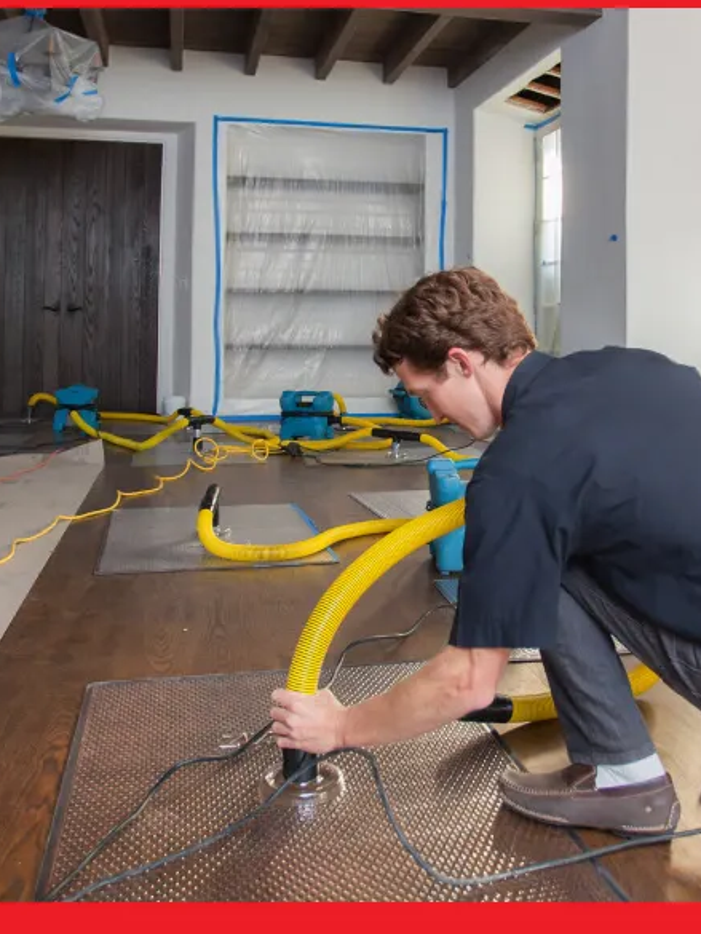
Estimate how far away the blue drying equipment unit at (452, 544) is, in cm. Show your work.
Edge pixels: (452, 459), (437, 573)
True span ≈ 33.9 cm
Span in the image = √((452 − 437)² + (573 − 459)²) = 115 px
Focal length ≈ 1000 px
Distance from the camera = focal length × true span / span in the image = 1000 × 33.9 / 115 = 294.8 cm
